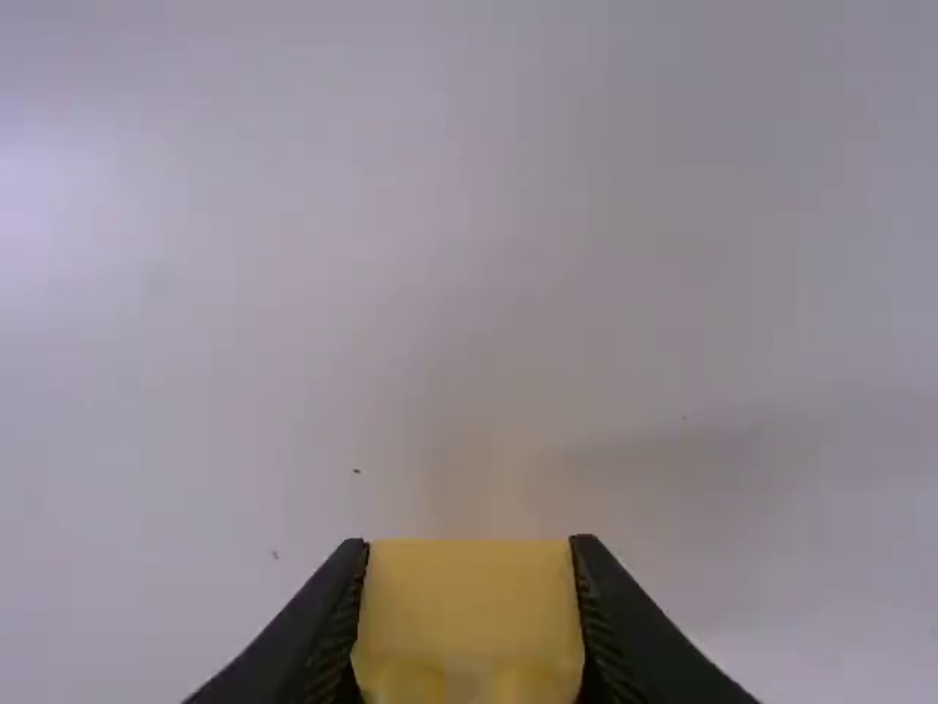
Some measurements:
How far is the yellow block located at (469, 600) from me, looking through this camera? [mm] 81 millimetres
